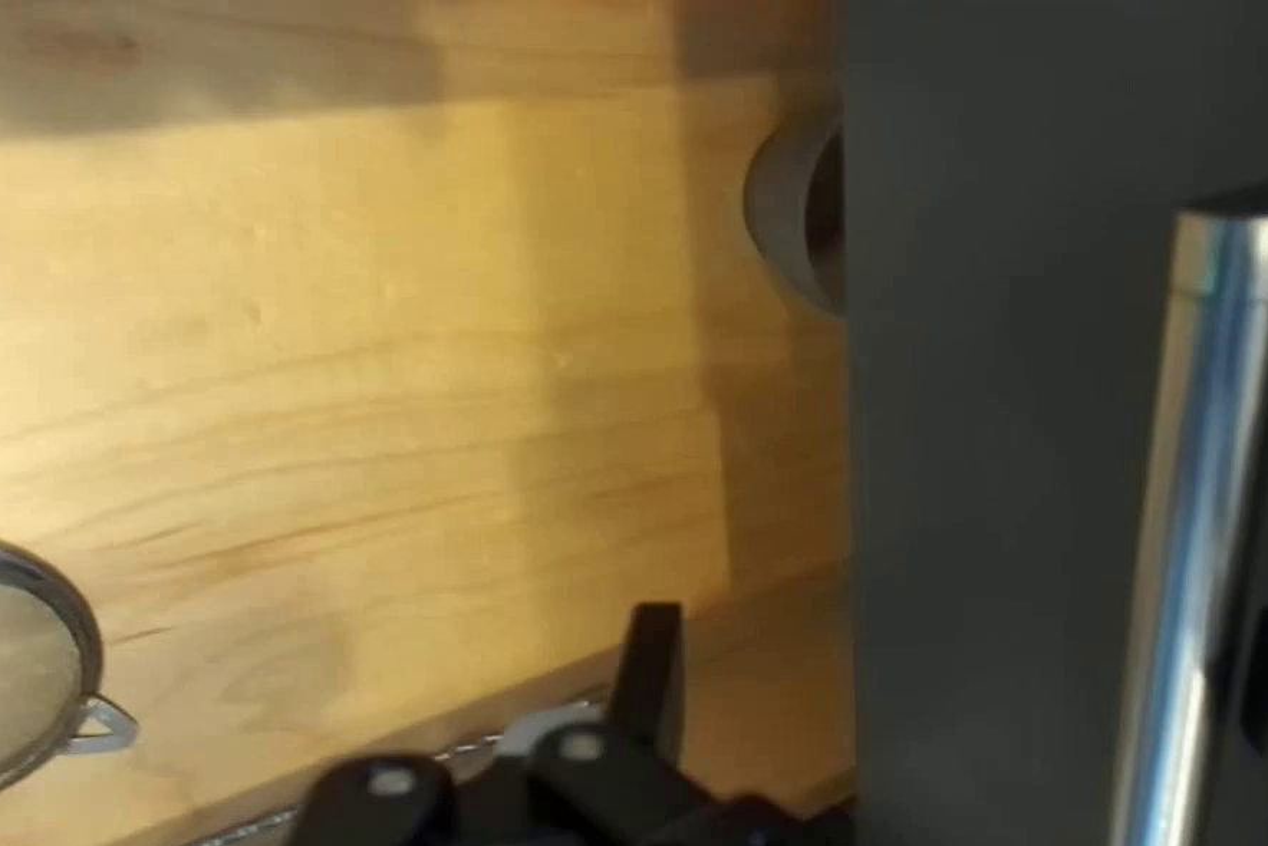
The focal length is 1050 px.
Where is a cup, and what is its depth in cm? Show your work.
Location: (793, 208)
Edge pixels: (792, 117), (795, 294)
Size in the image = √((795 - 792)² + (294 - 117)²) = 177 px
Actual size ≈ 5.7 cm
Distance = focal length · actual size / size in the image = 1050 · 5.7 / 177 = 33.8 cm
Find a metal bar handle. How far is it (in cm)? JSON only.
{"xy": [1195, 533], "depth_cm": 14.3}
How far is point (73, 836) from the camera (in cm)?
30.0
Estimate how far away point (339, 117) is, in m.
0.277
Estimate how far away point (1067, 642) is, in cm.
21.7
